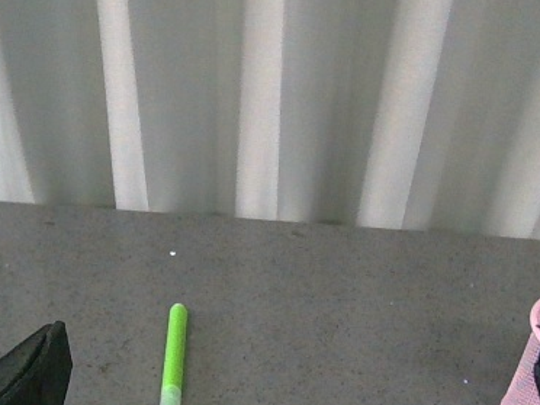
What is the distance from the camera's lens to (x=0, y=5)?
56.5cm

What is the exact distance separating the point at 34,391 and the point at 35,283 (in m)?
0.51

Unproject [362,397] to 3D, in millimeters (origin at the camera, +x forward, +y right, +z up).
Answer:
(453, 72, -153)

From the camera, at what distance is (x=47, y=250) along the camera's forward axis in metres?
0.60

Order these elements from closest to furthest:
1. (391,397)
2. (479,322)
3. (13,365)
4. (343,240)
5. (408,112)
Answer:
(13,365), (391,397), (479,322), (408,112), (343,240)

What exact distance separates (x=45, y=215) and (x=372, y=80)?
399 mm

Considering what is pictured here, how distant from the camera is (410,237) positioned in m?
0.68

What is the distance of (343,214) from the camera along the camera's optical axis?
72.0 centimetres

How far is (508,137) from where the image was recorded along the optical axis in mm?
672

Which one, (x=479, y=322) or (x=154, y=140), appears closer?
(x=479, y=322)

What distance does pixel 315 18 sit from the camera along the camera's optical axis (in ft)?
1.86

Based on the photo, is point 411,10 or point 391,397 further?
point 411,10

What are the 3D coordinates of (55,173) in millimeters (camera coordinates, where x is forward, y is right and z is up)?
(695, -261, 35)

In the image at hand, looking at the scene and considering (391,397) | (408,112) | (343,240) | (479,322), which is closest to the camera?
(391,397)

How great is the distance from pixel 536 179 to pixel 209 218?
0.37m

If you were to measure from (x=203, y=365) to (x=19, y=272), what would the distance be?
0.742 feet

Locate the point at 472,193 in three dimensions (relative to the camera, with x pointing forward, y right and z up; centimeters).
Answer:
(71.5, 24.6, 1.0)

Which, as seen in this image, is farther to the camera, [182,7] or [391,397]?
[182,7]

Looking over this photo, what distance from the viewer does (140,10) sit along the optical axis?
0.56m

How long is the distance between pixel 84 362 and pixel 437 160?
425 millimetres

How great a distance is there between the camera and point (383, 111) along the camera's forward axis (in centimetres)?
63.0

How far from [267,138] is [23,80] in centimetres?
26.9

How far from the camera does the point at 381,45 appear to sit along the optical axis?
60.7cm
